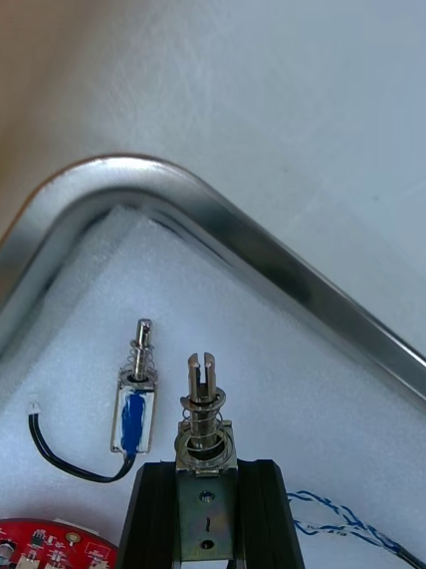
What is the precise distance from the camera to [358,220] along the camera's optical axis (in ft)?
0.511

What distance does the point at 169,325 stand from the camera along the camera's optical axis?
6.20 inches

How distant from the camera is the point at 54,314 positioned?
15.3 centimetres

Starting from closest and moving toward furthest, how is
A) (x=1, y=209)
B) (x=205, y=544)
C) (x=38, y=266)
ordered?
1. (x=205, y=544)
2. (x=38, y=266)
3. (x=1, y=209)

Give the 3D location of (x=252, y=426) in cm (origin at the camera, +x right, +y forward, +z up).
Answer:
(1.7, 17.0, -6.2)

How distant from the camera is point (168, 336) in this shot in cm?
15.8

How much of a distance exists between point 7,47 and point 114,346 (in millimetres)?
114

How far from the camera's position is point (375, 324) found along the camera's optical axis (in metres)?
0.133

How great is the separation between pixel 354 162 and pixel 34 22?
0.412ft

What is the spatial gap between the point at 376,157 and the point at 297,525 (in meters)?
0.167

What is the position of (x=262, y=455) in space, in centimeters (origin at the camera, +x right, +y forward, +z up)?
(2.2, 17.3, -7.6)

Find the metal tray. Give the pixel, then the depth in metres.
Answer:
[280, 268], 0.127 metres

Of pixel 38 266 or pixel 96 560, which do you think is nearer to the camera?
pixel 38 266

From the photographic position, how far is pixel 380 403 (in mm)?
171

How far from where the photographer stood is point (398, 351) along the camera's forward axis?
0.137 m

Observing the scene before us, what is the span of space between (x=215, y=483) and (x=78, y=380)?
8.9cm

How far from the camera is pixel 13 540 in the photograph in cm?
15.8

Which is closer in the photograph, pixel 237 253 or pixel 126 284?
pixel 237 253
